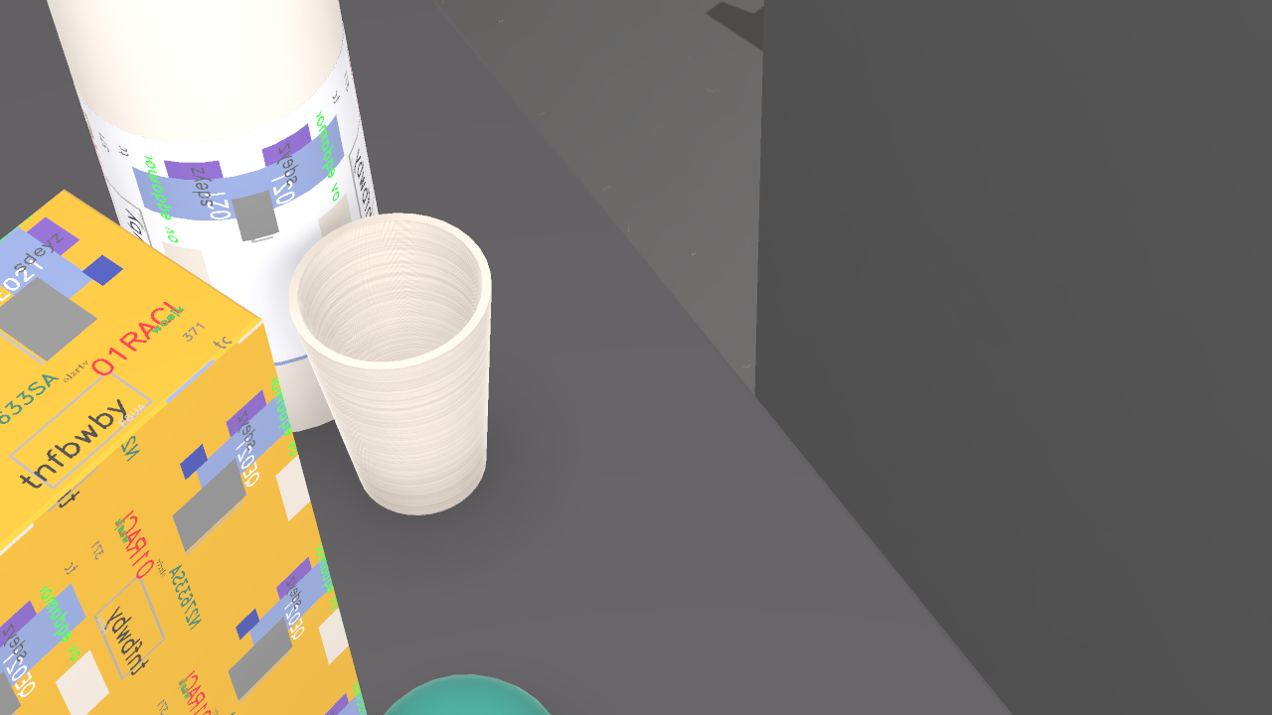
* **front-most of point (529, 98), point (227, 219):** Point (227, 219)
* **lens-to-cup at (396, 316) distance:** 76 cm
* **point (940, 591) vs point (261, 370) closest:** Point (261, 370)
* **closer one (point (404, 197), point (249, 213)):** Point (249, 213)
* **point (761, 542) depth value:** 76 cm
